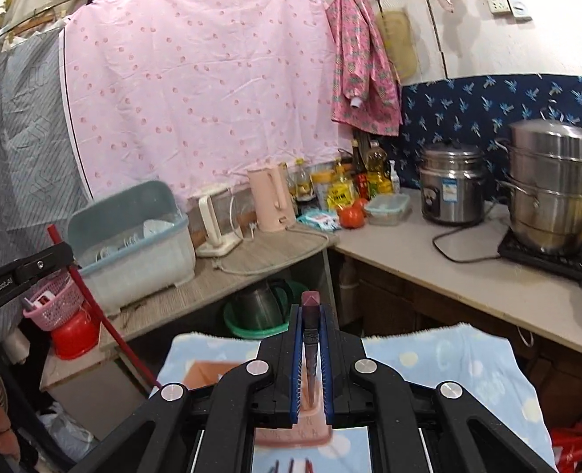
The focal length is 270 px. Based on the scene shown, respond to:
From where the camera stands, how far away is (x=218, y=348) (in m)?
0.57

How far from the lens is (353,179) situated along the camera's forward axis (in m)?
1.11

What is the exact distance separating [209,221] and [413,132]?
0.96 meters

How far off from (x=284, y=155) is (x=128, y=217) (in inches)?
27.01

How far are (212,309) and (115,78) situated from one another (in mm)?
963

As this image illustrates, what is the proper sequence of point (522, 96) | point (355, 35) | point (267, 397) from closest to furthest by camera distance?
point (267, 397) < point (522, 96) < point (355, 35)

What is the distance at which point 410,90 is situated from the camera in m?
1.02

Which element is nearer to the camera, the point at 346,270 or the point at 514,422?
the point at 514,422

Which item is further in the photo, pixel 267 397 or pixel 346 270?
pixel 346 270

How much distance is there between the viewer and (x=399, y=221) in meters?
0.94

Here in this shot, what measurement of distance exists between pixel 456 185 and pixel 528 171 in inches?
11.83

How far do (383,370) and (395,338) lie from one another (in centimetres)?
49.4

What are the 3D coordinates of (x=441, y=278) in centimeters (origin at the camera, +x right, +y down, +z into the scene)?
(36.7, 10.2, 59.9)

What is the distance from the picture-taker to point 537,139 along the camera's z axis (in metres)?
0.40

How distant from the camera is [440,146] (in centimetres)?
80.8

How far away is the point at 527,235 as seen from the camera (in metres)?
0.52

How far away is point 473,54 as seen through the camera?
0.76 m

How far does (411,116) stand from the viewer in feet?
3.56

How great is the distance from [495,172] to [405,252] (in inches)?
22.36

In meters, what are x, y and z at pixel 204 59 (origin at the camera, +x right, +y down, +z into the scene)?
(-0.339, -0.673, 0.858)

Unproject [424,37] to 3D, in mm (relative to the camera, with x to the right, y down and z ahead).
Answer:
(587, -928, 909)

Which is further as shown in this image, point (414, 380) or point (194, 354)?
point (194, 354)

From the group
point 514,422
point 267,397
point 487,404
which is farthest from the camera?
point 487,404
